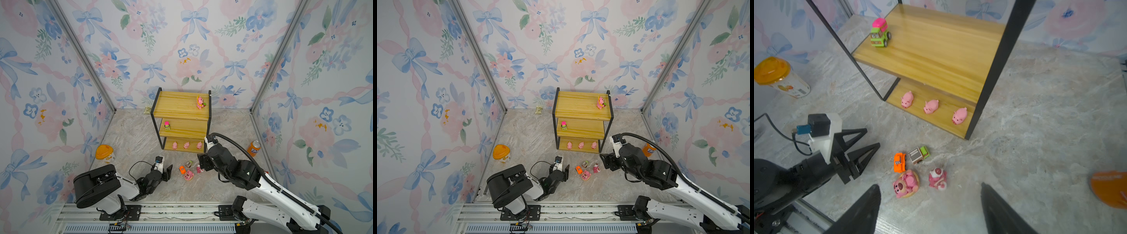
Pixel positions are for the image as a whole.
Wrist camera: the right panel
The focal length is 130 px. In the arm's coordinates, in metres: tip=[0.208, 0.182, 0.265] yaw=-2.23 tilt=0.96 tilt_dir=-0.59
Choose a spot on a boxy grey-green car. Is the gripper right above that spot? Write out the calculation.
Boxy grey-green car: pixel (919, 155)
Going straight down, the gripper lands at: (940, 191)
Error right in the picture: about -0.048 m
Error up in the picture: about 0.074 m
Picture right, in the arm's axes = (cos(yaw), sin(yaw)) = (cos(-2.23), sin(-2.23)) = (-0.612, -0.790)
Picture up, in the arm's axes = (-sin(yaw), cos(yaw)) = (0.790, -0.612)
Move = error right * picture right + error up * picture up = -0.048 * (-0.612, -0.790) + 0.074 * (0.790, -0.612) = (0.088, -0.007) m
Goal = tip + move = (0.208, 0.182) + (0.088, -0.007) = (0.296, 0.175) m
Distance to move = sqrt(0.088^2 + (-0.007)^2) = 0.088 m
Lined up (within 0.02 m)? 0.088 >= 0.02, so no
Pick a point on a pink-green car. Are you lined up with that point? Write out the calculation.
Pink-green car: pixel (880, 33)
Going straight down, the gripper lands at: (940, 191)
Error right in the picture: about -0.104 m
Error up in the picture: about 0.266 m
Picture right, in the arm's axes = (cos(yaw), sin(yaw)) = (cos(-2.23), sin(-2.23)) = (-0.612, -0.790)
Picture up, in the arm's axes = (-sin(yaw), cos(yaw)) = (0.790, -0.612)
Move = error right * picture right + error up * picture up = -0.104 * (-0.612, -0.790) + 0.266 * (0.790, -0.612) = (0.274, -0.081) m
Goal = tip + move = (0.208, 0.182) + (0.274, -0.081) = (0.482, 0.101) m
Distance to move = sqrt(0.274^2 + (-0.081)^2) = 0.286 m
Lined up (within 0.02 m)? 0.286 >= 0.02, so no
